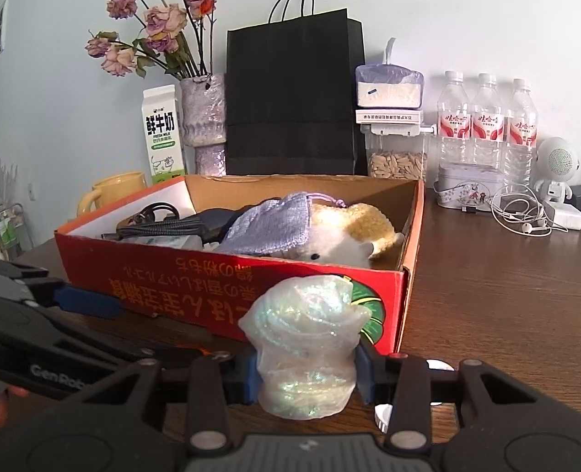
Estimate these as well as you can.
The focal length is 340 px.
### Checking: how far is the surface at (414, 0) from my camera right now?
Approximately 50.5 centimetres

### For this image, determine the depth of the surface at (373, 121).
Approximately 48.3 centimetres

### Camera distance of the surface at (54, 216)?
Approximately 130.0 centimetres

